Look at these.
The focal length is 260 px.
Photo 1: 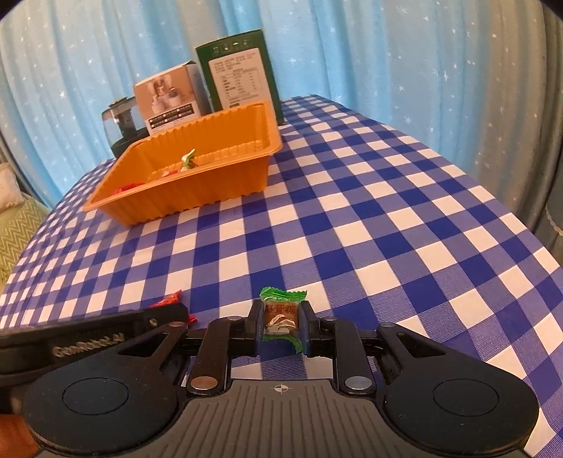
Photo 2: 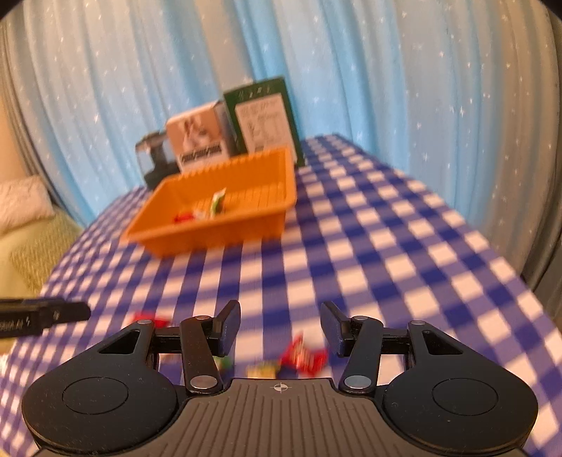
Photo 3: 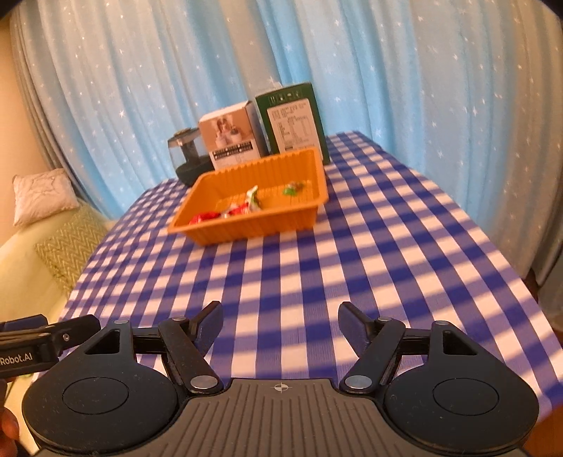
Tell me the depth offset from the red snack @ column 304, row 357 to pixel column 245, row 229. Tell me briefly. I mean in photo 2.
by 6.1 inches
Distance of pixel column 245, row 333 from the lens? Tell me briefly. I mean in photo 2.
9.7 inches, roughly.
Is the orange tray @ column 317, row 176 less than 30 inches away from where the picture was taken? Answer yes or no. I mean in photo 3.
yes
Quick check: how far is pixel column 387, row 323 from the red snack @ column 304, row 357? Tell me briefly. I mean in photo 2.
Approximately 3.2 inches.
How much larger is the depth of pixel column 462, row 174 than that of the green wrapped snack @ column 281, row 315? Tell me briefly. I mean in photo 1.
Around 5.1 inches, I think.
